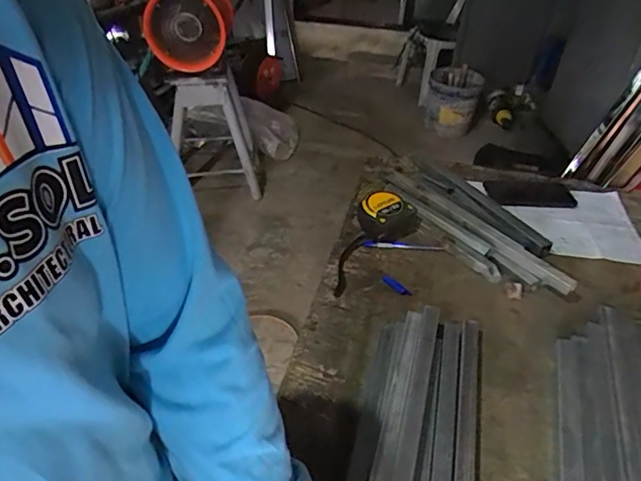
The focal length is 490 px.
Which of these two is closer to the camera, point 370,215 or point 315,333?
point 315,333

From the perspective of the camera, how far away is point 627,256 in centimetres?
83.1

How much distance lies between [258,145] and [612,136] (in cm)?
175.1

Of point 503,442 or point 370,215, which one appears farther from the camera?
point 370,215

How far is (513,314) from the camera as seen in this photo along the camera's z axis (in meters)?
0.71

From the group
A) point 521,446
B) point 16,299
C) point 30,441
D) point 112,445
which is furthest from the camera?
point 521,446

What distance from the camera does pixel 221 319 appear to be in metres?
0.34

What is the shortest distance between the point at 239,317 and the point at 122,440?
0.353ft

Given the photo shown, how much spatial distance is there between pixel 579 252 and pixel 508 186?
210 millimetres

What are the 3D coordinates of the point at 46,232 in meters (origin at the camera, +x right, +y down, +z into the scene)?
(-0.120, -0.003, 0.216)

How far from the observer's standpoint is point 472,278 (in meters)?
0.77

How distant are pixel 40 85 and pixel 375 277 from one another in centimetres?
60.5

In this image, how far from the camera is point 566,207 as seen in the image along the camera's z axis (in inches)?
37.06

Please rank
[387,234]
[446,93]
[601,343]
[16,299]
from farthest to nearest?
[446,93]
[387,234]
[601,343]
[16,299]

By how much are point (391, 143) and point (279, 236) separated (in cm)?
93.1

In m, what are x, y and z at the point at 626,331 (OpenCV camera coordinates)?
(0.417, 0.124, 0.670)

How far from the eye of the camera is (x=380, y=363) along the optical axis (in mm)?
623

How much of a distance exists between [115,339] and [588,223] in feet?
2.83

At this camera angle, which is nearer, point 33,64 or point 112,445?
point 33,64

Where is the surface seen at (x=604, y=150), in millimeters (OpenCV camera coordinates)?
(1478, -469, 2563)

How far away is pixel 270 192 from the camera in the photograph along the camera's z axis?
2306 mm

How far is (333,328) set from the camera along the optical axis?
68.4 cm

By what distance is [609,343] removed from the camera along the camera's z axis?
2.130 feet
